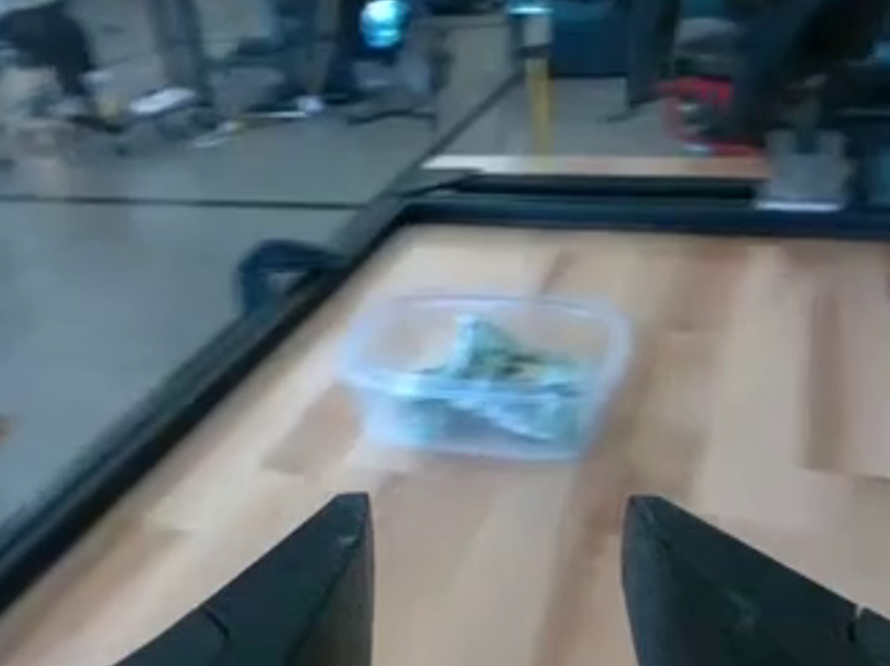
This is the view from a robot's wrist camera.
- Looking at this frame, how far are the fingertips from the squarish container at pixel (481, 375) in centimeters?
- 33.3 cm.
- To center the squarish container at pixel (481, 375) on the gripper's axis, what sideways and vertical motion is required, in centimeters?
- 1.9 cm to the right, 9.3 cm down.
